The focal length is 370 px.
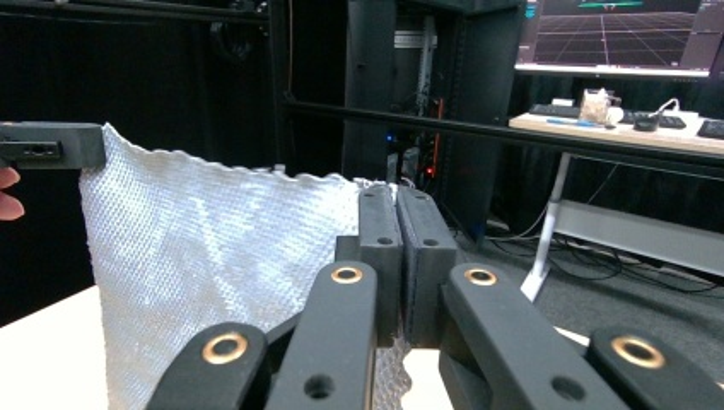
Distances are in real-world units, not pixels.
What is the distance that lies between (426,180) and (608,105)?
1.124m

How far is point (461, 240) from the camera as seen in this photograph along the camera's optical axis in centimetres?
197.2

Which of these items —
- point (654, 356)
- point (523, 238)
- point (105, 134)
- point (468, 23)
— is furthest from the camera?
point (523, 238)

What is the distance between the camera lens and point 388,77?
154.6cm

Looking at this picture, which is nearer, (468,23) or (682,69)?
(682,69)

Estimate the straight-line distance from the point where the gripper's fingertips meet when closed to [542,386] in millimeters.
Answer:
67

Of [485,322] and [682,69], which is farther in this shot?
[682,69]

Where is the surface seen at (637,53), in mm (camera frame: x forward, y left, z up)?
(1222, -917, 501)

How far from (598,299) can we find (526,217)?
541mm

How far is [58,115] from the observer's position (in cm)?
102.0

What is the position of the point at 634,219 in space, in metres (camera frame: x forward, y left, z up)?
(1.367, -1.013, -0.055)

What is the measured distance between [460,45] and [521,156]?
63.2 cm

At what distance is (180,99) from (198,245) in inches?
50.36

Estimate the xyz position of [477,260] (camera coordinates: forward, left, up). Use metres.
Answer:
(1.785, -0.557, -0.269)

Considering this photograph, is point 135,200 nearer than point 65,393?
Yes

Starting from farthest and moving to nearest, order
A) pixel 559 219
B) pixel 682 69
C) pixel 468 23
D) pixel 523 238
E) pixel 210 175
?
pixel 523 238 > pixel 468 23 > pixel 559 219 > pixel 682 69 > pixel 210 175

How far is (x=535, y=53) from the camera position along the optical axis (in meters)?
1.368

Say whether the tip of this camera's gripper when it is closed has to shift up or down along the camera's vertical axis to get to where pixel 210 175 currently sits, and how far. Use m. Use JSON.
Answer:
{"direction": "up", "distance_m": 0.021}

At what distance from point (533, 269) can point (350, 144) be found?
96.0 cm

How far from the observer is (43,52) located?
96.0 centimetres

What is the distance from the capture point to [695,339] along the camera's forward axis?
51.72 inches

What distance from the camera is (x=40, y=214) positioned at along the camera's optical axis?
1.048m

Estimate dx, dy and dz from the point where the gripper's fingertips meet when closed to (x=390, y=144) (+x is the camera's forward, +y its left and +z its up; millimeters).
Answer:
(1760, -136, 310)

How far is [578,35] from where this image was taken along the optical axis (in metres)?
1.284

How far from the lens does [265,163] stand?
1.643m

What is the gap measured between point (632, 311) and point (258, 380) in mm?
1803

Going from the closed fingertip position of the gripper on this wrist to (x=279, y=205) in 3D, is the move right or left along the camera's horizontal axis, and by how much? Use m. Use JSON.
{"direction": "left", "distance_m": 0.045}
